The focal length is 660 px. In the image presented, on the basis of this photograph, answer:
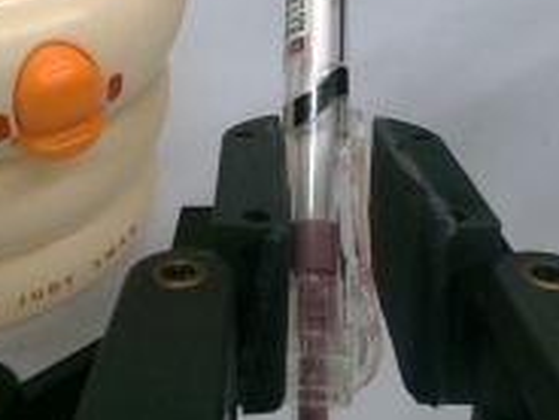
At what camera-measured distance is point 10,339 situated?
172 millimetres

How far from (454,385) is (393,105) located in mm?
199

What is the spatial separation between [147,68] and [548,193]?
18.8 centimetres

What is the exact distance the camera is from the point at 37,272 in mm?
155

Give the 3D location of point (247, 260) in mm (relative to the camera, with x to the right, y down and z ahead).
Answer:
(-4, 6, 77)

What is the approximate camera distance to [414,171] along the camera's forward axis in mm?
85

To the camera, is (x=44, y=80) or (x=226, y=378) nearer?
(x=226, y=378)

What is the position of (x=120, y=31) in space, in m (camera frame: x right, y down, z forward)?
(-0.029, -0.032, 0.118)

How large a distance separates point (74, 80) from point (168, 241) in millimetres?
97

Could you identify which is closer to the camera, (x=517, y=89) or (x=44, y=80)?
(x=44, y=80)

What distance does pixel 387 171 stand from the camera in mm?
91

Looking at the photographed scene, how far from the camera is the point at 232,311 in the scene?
6.7 cm

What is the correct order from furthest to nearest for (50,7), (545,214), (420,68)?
1. (420,68)
2. (545,214)
3. (50,7)

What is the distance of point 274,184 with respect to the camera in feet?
0.28

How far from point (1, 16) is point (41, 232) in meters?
0.05

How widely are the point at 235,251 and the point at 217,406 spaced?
0.96 inches

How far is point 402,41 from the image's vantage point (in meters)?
0.30

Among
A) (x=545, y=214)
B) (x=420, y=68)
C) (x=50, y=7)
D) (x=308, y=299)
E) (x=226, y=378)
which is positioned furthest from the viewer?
(x=420, y=68)

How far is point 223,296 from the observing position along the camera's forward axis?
0.223ft

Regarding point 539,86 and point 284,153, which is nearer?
point 284,153

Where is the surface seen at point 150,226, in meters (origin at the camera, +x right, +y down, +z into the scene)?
(-0.040, 0.005, 0.205)

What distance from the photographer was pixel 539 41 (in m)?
0.33

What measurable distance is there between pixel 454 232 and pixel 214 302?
0.03 m
